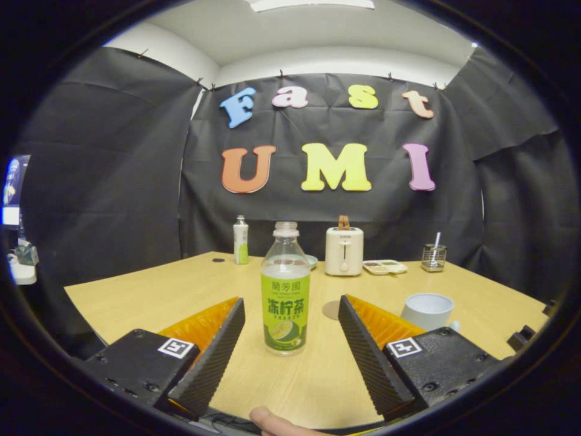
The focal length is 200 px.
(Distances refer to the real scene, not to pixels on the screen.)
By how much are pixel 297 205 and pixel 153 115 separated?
103.2 cm

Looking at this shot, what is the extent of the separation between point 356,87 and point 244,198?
1.069 metres

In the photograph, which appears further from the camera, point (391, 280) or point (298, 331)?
point (391, 280)

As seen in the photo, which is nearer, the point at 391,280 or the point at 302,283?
the point at 302,283

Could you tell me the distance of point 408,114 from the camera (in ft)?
2.729

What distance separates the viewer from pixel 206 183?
0.987m

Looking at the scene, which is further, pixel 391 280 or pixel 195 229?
pixel 195 229

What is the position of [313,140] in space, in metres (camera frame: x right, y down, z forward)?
(0.118, -0.472, 0.951)

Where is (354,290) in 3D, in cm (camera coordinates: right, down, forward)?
(16.3, 21.1, 44.3)

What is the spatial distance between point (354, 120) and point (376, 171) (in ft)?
1.210

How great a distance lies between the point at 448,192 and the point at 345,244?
0.725m

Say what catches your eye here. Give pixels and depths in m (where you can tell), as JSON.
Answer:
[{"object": "white ceiling", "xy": [312, 37]}, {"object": "bright light panel", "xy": [312, 5]}, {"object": "light wooden table", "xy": [143, 297], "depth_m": 0.306}]

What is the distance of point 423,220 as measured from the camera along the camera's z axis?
787mm

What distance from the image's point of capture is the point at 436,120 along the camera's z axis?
777 millimetres

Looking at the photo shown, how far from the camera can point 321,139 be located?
0.944 m

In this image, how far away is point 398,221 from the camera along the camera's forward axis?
0.815m

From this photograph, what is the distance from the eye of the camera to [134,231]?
2.346 ft

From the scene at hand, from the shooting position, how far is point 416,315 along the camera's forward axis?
0.166m
